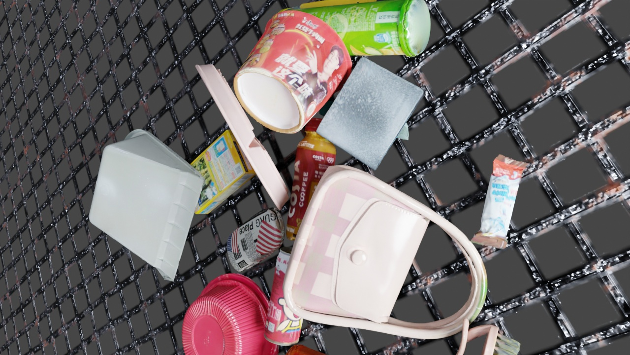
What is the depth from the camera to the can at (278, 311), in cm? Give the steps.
Opposite edges: (291, 247), (277, 344)
Physical span across the line of sight ≈ 14.5 cm
Span in the image = √((291 − 277)² + (344 − 247)²) = 98 px
Focal length ≈ 450 px
Distance from the camera = focal length × physical span / span in the image = 450 × 14.5 / 98 = 66.6 cm
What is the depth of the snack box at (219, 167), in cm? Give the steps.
Opposite edges: (195, 212), (252, 167)
Physical span across the line of sight ≈ 12.5 cm
Span in the image = √((252 − 195)² + (212 − 167)²) = 73 px
Distance from the camera = focal length × physical span / span in the image = 450 × 12.5 / 73 = 77.1 cm
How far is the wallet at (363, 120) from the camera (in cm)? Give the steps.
Opposite edges: (394, 73), (345, 151)
Physical span across the line of sight ≈ 12.1 cm
Span in the image = √((394 − 345)² + (151 − 73)²) = 92 px
Distance from the camera = focal length × physical span / span in the image = 450 × 12.1 / 92 = 59.2 cm
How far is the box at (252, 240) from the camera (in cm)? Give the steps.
Opposite edges: (226, 254), (283, 223)
Physical span across the line of sight ≈ 10.0 cm
Span in the image = √((283 − 226)² + (254 − 223)²) = 65 px
Distance from the camera = focal length × physical span / span in the image = 450 × 10.0 / 65 = 69.2 cm
